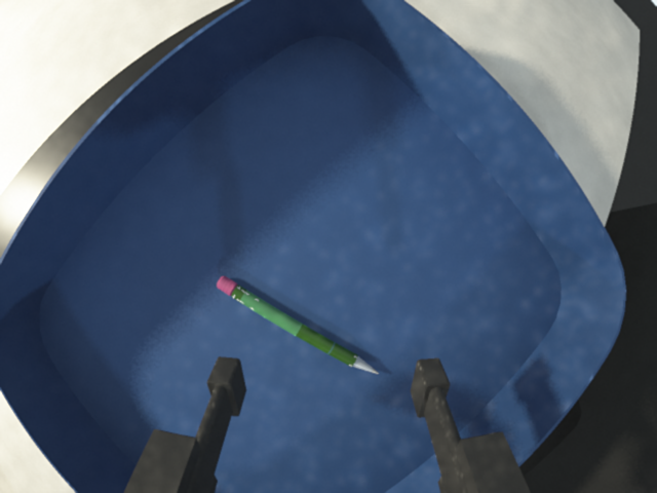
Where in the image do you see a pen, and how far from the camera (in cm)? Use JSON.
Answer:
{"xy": [292, 325], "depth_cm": 15.7}

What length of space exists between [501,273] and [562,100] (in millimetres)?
162

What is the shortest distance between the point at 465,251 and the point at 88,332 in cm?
24.2

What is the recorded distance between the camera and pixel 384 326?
16.6 centimetres

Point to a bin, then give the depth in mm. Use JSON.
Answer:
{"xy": [326, 227], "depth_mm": 168}

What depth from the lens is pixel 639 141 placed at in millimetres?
1077

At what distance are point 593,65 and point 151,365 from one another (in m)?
0.45

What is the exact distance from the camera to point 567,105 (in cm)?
18.8

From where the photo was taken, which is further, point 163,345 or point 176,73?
point 163,345

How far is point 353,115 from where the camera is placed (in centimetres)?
17.3

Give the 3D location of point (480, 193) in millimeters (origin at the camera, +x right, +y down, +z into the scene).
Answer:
(93, -32, 174)

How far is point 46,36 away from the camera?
172 millimetres

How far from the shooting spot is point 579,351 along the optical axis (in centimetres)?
13.4

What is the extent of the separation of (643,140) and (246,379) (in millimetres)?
2191

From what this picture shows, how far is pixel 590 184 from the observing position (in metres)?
0.18

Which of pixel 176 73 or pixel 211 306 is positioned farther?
pixel 211 306

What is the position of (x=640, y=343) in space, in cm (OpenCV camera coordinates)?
(52.8, 16.4, 32.5)

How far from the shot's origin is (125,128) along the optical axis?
5.04 inches

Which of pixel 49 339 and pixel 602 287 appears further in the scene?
pixel 49 339
